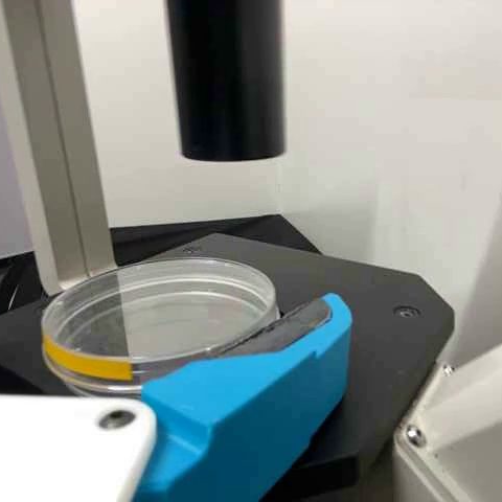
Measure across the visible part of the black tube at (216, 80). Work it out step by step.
Real size: about 4.4 cm
Edges: (175, 81), (282, 79)
Size in pixels = sqrt((282 - 175)^2 + (81 - 79)^2) = 107 px
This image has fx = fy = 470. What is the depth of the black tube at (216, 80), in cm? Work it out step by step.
Depth = focal length * real size / size in pixels = 470 * 4.4 / 107 = 19.3 cm
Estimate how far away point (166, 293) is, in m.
0.232
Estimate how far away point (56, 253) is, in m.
0.302
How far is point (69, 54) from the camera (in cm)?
28.5
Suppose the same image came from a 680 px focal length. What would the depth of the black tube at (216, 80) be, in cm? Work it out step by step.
Depth = focal length * real size / size in pixels = 680 * 4.4 / 107 = 28.0 cm
